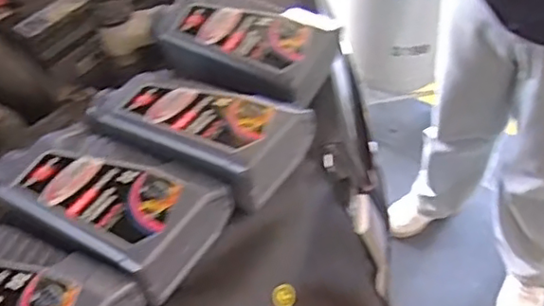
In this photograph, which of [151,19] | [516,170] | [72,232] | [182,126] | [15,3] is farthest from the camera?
[516,170]

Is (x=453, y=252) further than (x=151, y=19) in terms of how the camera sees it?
Yes

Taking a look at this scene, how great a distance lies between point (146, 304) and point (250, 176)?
0.459ft

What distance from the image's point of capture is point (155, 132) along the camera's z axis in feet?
1.928

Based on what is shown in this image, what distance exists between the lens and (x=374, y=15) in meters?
1.866

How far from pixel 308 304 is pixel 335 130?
21.4cm

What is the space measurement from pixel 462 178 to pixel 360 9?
600 mm

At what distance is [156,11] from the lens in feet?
2.483

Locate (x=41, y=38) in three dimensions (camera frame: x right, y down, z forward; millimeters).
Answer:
(-323, -161, 861)

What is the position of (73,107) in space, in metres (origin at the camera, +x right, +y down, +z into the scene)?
(-0.231, -0.053, 0.716)

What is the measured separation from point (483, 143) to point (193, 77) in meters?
0.961

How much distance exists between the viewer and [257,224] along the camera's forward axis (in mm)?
587

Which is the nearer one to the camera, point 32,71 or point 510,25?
point 32,71

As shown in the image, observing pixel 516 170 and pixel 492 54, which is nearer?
pixel 492 54

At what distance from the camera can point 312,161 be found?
0.654 m

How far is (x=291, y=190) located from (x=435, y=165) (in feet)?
3.656

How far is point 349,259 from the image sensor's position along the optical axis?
67.4cm

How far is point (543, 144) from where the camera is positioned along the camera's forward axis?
4.134 feet

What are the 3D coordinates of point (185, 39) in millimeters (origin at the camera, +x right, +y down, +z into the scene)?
(-99, -129, 702)

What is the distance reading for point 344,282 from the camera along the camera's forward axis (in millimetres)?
658

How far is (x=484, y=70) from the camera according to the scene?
1.231 m

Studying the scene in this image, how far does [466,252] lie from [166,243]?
1.377 m

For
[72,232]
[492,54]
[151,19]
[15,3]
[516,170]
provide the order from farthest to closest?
[516,170], [492,54], [15,3], [151,19], [72,232]
